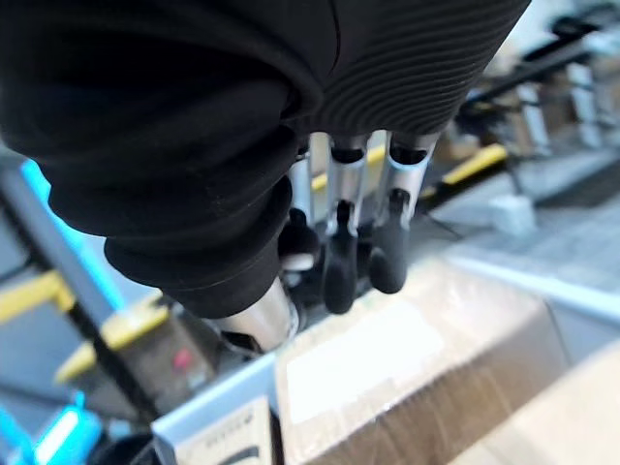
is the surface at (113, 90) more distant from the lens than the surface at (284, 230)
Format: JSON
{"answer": false}
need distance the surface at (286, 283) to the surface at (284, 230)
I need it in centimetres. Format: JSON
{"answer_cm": 2.2}
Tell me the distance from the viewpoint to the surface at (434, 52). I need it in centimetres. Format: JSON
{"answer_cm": 6.1}
